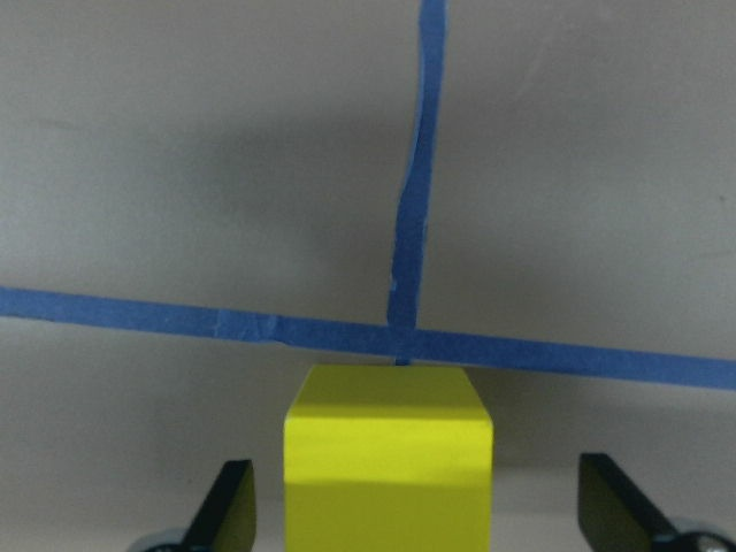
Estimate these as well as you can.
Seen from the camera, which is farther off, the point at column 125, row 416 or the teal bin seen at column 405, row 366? I can't answer that: there isn't a teal bin in the photo.
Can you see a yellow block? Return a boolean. true
